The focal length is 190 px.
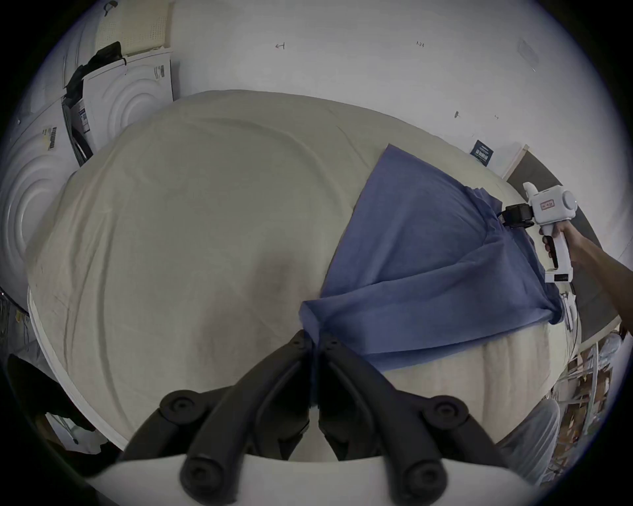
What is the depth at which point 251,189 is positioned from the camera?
0.201 meters

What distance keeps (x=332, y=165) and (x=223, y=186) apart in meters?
0.155

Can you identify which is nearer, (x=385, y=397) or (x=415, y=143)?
(x=385, y=397)

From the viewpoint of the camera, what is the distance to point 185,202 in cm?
17.9

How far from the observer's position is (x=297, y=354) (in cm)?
8.1

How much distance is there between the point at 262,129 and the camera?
30.4cm

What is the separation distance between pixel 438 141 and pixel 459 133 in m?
0.315

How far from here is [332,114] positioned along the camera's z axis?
46.9cm

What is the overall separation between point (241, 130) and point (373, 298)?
14.57 inches

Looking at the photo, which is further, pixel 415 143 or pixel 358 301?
pixel 415 143

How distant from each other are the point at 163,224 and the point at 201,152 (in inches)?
6.27

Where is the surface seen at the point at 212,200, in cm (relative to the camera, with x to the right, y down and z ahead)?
(-11.8, -6.0, 18.6)

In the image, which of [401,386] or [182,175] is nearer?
[401,386]

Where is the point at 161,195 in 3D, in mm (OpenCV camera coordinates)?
(-202, -75, 179)

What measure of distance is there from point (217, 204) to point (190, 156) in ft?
0.482

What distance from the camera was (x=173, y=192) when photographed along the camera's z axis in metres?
0.184

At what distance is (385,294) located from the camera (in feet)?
0.525

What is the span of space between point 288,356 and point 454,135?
1277 millimetres

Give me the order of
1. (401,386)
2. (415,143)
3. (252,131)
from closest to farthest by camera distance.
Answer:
(401,386)
(252,131)
(415,143)

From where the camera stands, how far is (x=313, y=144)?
28.9cm

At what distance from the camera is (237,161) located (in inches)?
9.03

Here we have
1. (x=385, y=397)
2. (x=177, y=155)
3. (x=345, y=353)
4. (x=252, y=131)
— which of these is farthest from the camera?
(x=252, y=131)

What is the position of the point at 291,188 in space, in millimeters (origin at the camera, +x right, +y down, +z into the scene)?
(-30, -76, 211)
